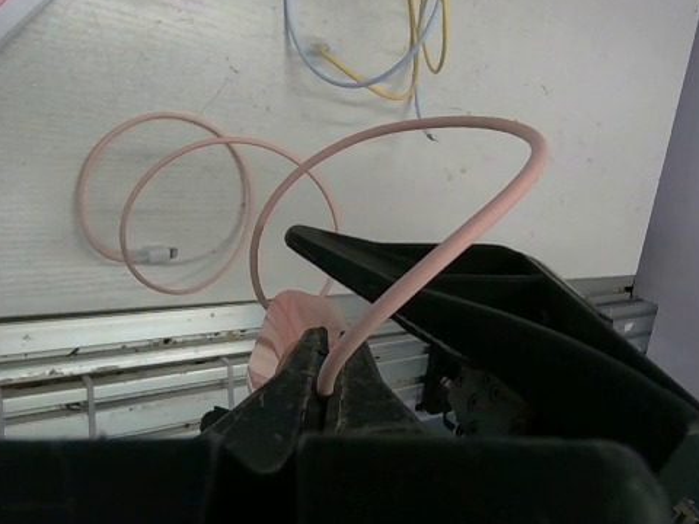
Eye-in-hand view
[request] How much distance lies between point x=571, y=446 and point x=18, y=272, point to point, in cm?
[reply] About 36 centimeters.
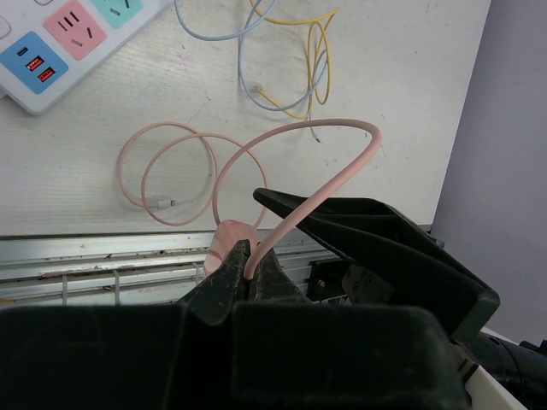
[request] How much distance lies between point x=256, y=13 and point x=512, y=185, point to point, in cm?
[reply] About 58 centimeters.
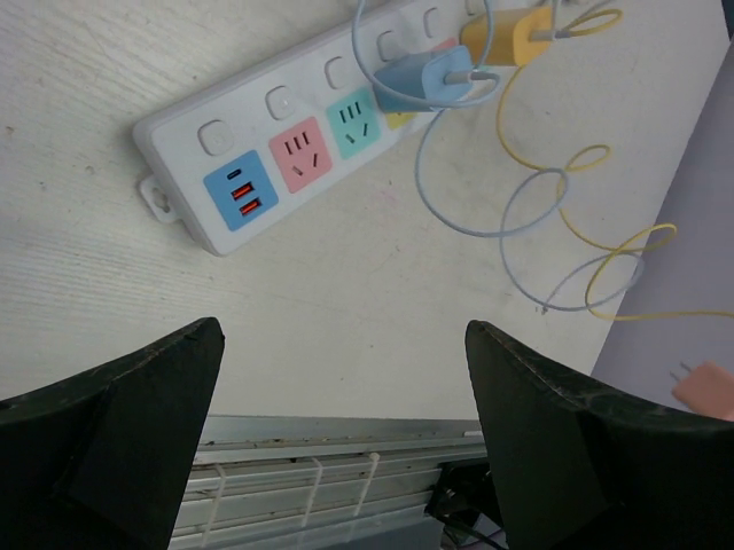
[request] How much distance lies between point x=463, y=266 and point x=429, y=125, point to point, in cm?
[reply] About 15 centimeters.
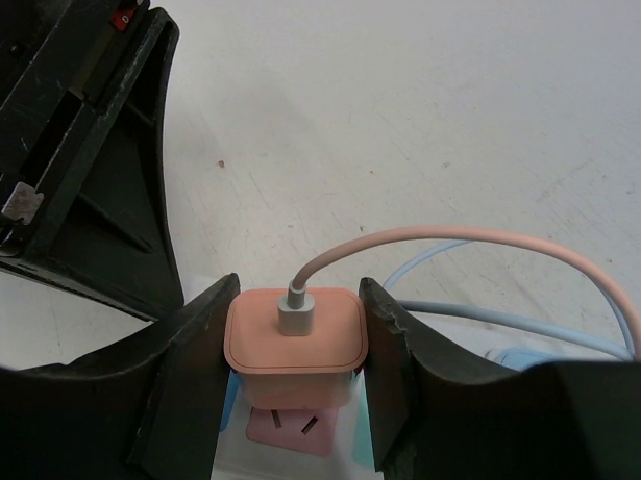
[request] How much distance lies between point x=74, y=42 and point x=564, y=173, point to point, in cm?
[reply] About 29 centimeters.
